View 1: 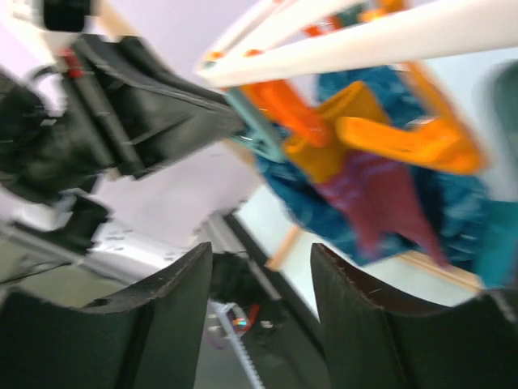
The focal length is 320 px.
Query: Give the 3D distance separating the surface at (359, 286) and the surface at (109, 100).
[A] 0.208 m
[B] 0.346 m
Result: A
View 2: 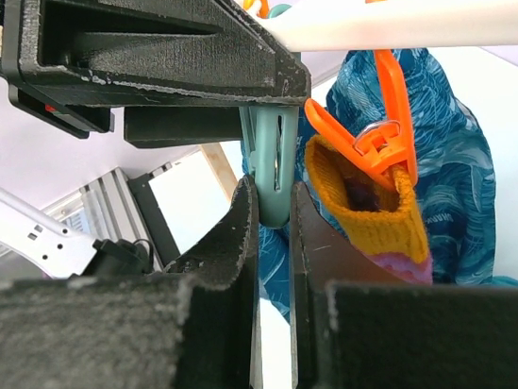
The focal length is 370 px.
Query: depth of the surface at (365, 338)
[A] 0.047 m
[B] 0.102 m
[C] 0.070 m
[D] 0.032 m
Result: D
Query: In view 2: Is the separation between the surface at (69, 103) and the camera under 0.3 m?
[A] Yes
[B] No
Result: A
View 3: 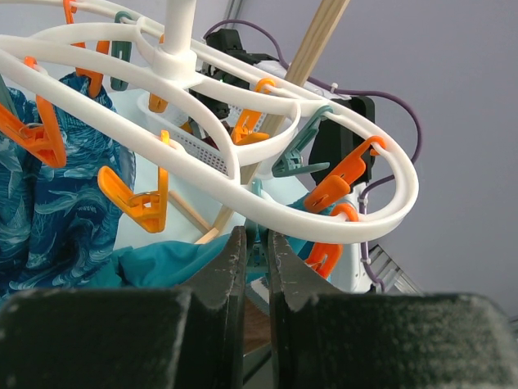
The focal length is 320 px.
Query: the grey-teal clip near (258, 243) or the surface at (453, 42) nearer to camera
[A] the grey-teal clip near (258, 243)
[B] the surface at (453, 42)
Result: A
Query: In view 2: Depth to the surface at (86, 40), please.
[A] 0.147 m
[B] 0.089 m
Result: A
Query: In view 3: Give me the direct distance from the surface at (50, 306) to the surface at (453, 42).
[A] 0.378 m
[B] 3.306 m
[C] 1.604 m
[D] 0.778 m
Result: D
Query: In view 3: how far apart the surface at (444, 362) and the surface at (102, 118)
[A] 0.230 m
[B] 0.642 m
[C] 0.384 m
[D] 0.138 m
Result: D
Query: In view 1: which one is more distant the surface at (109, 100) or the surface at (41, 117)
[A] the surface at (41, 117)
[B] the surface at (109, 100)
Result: A
